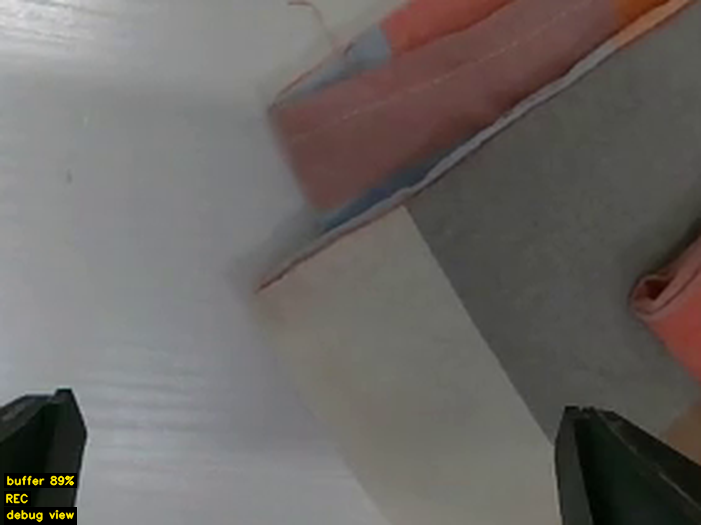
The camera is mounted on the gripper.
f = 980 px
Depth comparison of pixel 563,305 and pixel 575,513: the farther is pixel 563,305.
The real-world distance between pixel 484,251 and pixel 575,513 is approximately 4.3 in.
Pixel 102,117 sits 8.8 in from the camera.
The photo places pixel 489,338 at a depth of 10.2 in.
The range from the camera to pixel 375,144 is 9.3 in.
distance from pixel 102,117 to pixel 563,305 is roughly 5.0 in
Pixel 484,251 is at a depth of 9.8 in.
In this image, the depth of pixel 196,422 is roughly 9.9 in.
